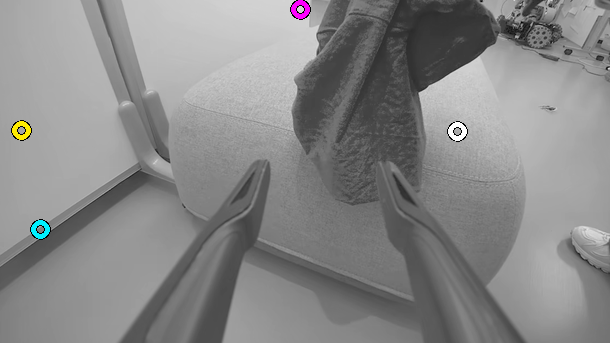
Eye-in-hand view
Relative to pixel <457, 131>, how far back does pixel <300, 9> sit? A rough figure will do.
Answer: I'd say 83cm.
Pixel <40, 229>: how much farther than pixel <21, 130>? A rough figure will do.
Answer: Pixel <40, 229> sits 7cm further back.
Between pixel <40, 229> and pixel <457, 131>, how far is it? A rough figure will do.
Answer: Somewhere around 75cm.
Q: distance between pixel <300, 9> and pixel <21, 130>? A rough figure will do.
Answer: The distance is about 110cm.
